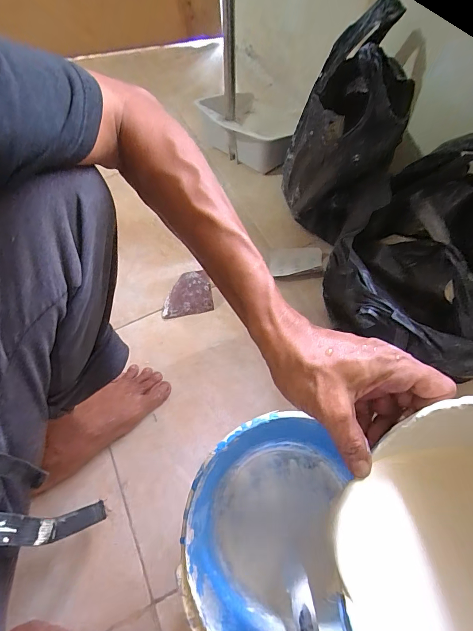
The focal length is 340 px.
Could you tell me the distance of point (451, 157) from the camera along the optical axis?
0.432 meters

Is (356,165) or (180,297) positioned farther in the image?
(180,297)

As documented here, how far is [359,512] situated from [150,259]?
571 millimetres

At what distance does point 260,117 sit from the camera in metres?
0.891

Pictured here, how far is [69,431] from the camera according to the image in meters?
0.467

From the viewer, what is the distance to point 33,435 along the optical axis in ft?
1.146

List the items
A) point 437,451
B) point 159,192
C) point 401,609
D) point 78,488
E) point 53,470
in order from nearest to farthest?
point 401,609, point 437,451, point 159,192, point 53,470, point 78,488

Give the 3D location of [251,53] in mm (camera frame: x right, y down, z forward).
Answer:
(46, -803, 1022)

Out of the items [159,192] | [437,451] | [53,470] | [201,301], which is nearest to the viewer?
[437,451]

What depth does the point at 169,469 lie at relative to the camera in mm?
509

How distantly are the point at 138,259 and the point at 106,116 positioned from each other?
0.433 metres

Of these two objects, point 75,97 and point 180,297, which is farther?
point 180,297

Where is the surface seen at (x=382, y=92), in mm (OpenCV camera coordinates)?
(181, -275, 409)

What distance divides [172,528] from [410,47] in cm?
84.8

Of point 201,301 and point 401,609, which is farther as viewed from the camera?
point 201,301

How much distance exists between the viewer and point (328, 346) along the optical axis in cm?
24.0

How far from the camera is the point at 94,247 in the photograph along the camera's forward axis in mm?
296

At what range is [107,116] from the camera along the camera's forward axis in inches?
10.29

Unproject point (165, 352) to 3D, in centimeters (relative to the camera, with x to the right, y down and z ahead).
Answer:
(-12.4, 6.5, 59.5)

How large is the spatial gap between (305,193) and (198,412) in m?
0.407

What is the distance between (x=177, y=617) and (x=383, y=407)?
15.49 inches

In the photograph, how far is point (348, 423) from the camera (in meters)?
0.228

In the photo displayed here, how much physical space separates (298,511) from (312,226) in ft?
1.619
